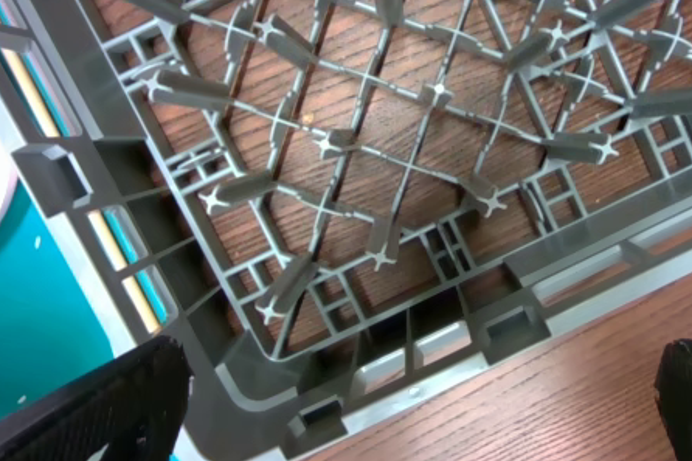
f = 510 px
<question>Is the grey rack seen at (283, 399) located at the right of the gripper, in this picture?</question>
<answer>No.</answer>
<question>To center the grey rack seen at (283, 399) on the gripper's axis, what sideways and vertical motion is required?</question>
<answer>Left: 0.07 metres, down: 0.13 metres.</answer>
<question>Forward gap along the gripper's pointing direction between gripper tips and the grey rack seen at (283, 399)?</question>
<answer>Approximately 0.11 metres.</answer>
